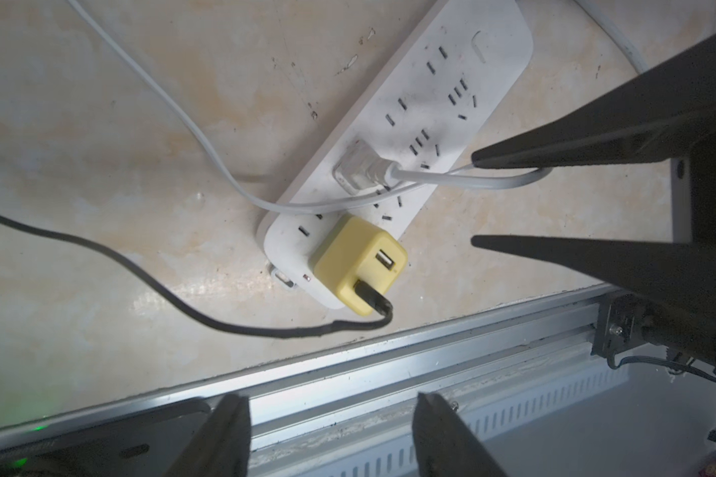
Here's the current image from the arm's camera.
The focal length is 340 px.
Do the gripper's fingertips sit within 99mm of the white power strip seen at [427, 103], measured in a straight line? Yes or no?
no

If the white power strip is your reference, is the yellow adapter up or down in this image?
down

Seen in this image, does the gripper lie right or left of the yellow adapter?
left

